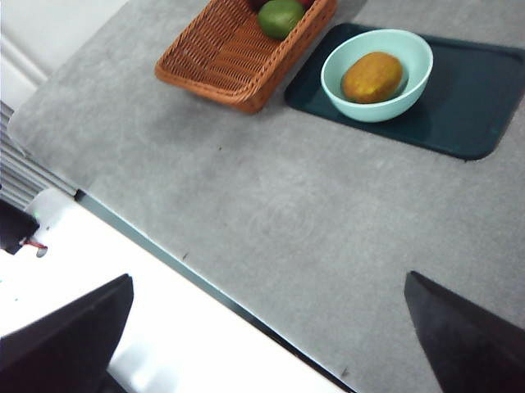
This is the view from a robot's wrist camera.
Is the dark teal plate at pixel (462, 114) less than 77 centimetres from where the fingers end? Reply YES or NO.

YES.

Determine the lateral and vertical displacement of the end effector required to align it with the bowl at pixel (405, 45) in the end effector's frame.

Shift 160 millimetres to the right and 79 millimetres up.

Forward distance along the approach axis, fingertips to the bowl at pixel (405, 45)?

Something like 365 millimetres.

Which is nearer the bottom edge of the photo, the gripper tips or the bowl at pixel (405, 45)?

The gripper tips are closer to the bottom edge than the bowl at pixel (405, 45).

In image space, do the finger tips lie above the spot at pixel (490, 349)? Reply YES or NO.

YES.

